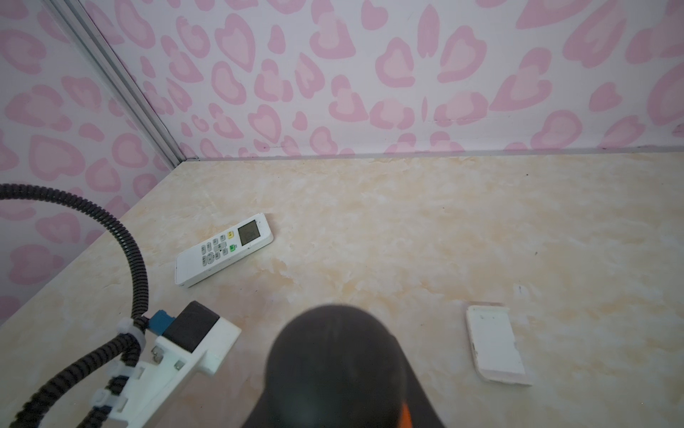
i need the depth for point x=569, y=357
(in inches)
7 inches.
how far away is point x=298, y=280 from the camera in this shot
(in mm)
288 millimetres.
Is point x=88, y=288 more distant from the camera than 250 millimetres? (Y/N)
Y.
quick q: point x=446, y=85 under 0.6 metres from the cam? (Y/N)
Y.
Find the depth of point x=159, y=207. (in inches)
18 inches.
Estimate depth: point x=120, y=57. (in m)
0.48 metres.
